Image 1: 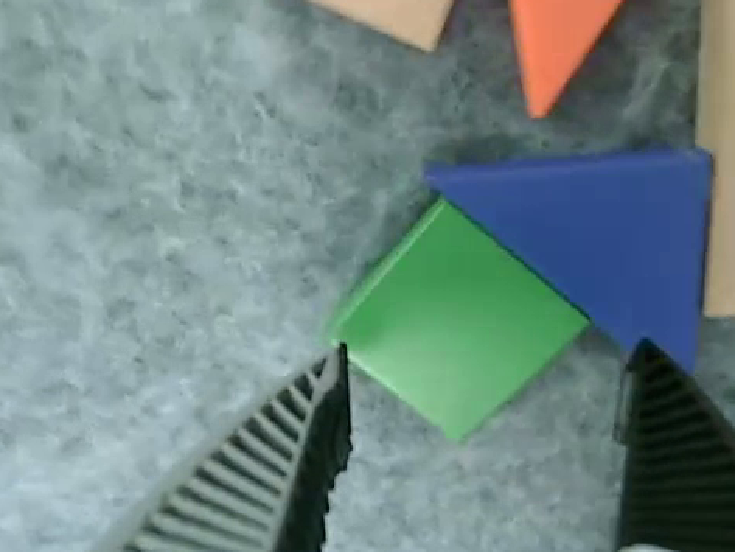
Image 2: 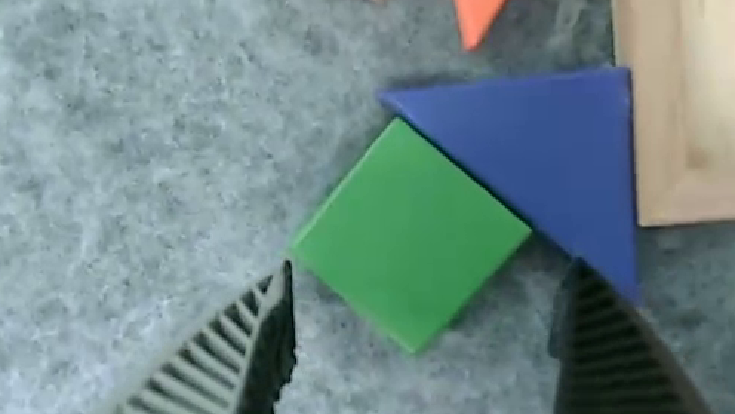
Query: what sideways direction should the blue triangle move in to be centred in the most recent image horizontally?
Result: Left
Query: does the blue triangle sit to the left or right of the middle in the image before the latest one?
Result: Right
